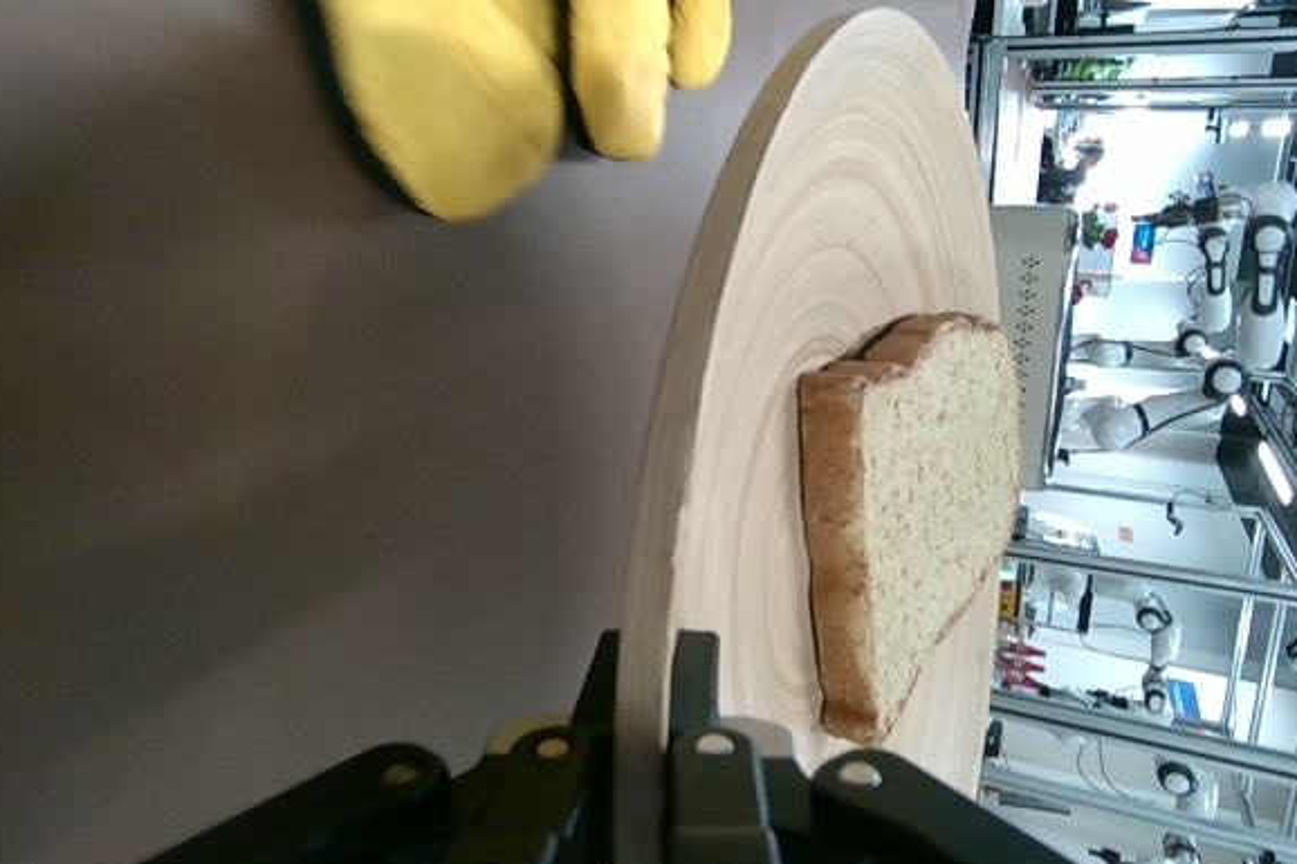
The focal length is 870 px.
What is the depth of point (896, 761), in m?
0.11
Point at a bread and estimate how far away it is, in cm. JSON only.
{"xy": [909, 423], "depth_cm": 24.2}
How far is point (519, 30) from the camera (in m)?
0.24
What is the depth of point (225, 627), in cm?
19.5
